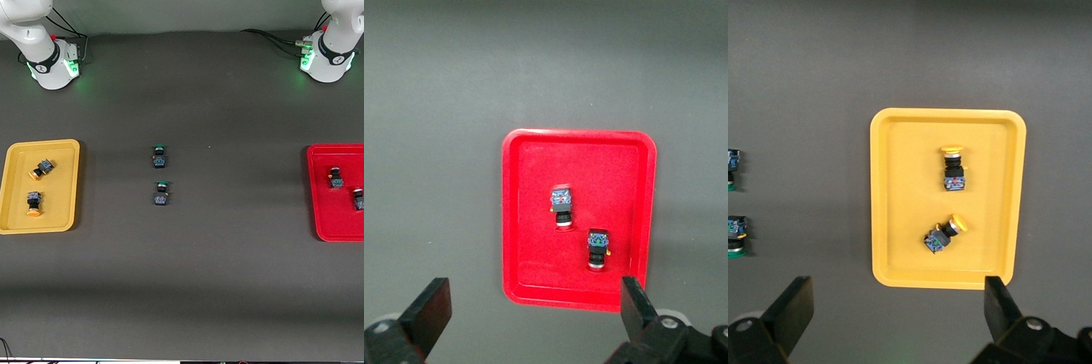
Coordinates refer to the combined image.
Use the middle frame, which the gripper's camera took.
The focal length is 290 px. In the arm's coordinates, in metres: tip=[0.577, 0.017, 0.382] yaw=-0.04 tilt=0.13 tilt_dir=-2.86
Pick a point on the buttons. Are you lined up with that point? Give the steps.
Buttons: at (562, 205)
Going straight down, the gripper lands at: (574, 192)
Offset right in the picture ≈ -0.021 m
Offset up in the picture ≈ -0.020 m
Picture right, in the arm's axes = (cos(yaw), sin(yaw)) = (cos(-0.04), sin(-0.04)) = (0.999, -0.040)
Picture up, in the arm's axes = (-sin(yaw), cos(yaw)) = (0.040, 0.999)
Move = offset right × picture right + offset up × picture up = -0.021 × (0.999, -0.040) + (-0.020) × (0.040, 0.999) = (-0.022, -0.019) m
Goal = tip + move = (0.577, 0.017) + (-0.022, -0.019) = (0.555, -0.002) m
Length of the move = √((-0.022)² + (-0.019)²) = 0.029 m
Lined up (within 0.02 m)? 0.029 ≥ 0.02, so no
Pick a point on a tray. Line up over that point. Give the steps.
Tray: at (531, 227)
Going straight down, the gripper lands at: (574, 192)
Offset right in the picture ≈ -0.084 m
Offset up in the picture ≈ -0.068 m
Picture right, in the arm's axes = (cos(yaw), sin(yaw)) = (cos(-0.04), sin(-0.04)) = (0.999, -0.040)
Picture up, in the arm's axes = (-sin(yaw), cos(yaw)) = (0.040, 0.999)
Move = offset right × picture right + offset up × picture up = -0.084 × (0.999, -0.040) + (-0.068) × (0.040, 0.999) = (-0.087, -0.065) m
Goal = tip + move = (0.577, 0.017) + (-0.087, -0.065) = (0.490, -0.048) m
Length of the move = √((-0.087)² + (-0.065)²) = 0.109 m
Already lined up (within 0.02 m)? 0.109 ≥ 0.02, so no
